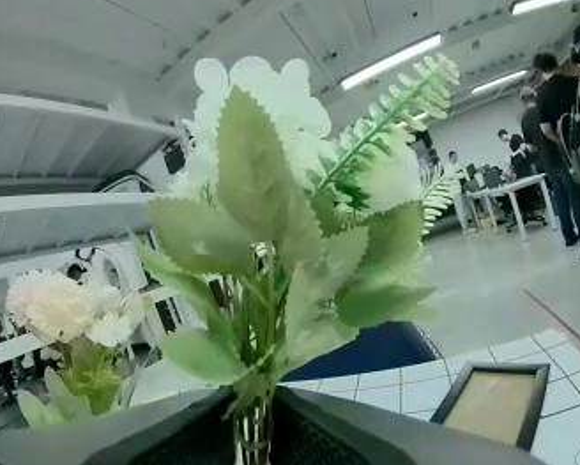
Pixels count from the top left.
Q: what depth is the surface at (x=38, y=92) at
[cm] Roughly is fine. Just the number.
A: 130
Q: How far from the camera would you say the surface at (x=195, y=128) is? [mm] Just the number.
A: 101
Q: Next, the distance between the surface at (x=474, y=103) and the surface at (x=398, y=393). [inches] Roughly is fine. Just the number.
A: 222
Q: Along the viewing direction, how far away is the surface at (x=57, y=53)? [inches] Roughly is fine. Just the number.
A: 53
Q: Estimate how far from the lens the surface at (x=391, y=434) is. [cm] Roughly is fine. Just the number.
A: 6
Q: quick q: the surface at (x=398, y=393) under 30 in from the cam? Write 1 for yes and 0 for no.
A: 1
